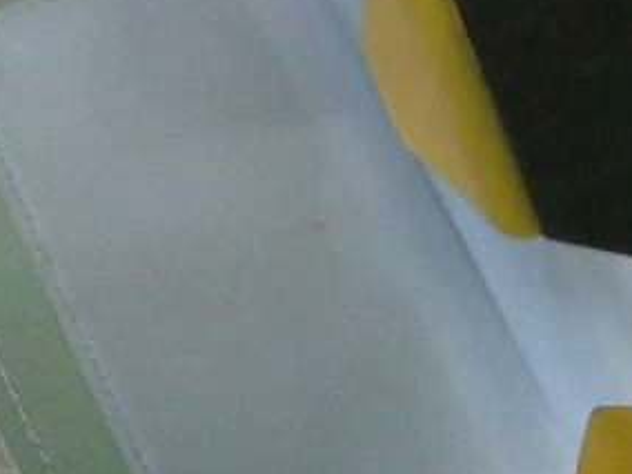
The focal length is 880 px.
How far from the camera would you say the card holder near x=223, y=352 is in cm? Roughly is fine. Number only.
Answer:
13
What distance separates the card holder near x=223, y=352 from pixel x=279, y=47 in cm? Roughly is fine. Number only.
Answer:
5
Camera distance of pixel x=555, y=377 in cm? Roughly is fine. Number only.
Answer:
14
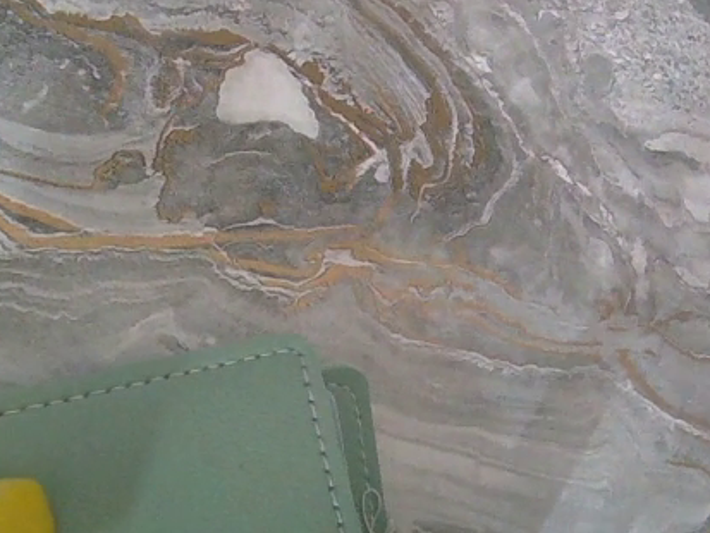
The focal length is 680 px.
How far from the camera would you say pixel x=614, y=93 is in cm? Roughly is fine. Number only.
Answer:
18
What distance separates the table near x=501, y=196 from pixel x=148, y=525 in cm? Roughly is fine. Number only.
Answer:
10
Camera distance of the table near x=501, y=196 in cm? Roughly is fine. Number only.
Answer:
16
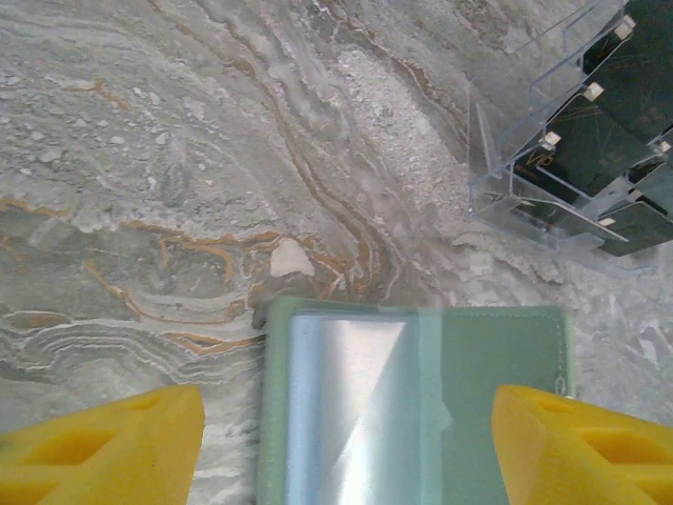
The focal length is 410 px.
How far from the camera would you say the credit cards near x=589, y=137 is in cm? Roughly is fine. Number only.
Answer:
25
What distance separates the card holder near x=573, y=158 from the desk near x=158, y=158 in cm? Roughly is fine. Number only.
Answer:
24
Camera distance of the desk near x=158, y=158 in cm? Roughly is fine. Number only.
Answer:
16
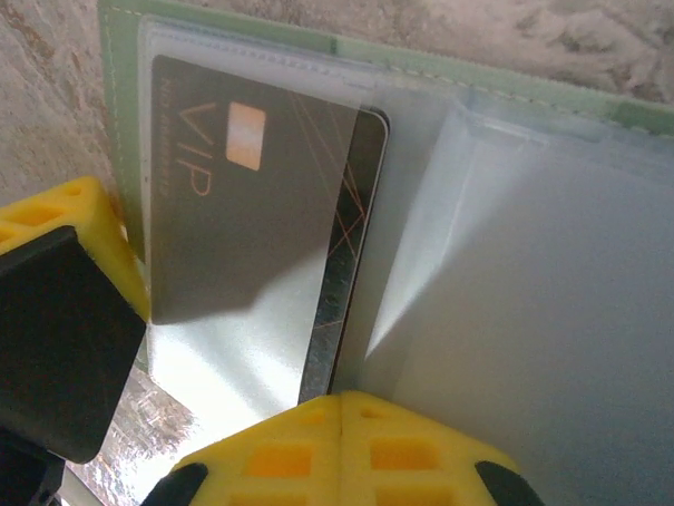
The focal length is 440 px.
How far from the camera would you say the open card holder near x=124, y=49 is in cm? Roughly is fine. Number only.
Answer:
10
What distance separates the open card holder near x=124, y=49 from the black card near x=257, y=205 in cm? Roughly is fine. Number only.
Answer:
5
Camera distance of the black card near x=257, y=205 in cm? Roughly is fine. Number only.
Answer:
9
